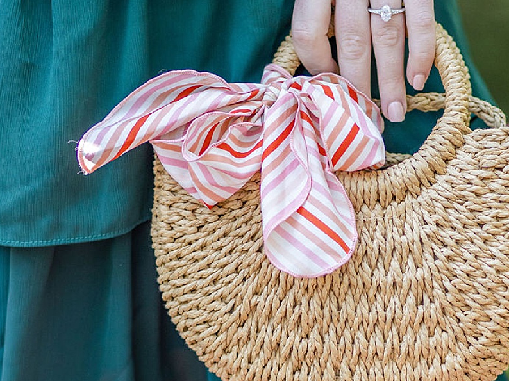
| depth at the point at x=207, y=165 | 904mm. |
| the straw handbag depth estimate | 898mm. |
| straight-line distance the straw handbag @ x=392, y=280 to the point at x=207, y=165 | 133mm. |
| depth at the point at x=194, y=51 | 955mm. |
| the tied scarf bow distance from lens | 914mm. |
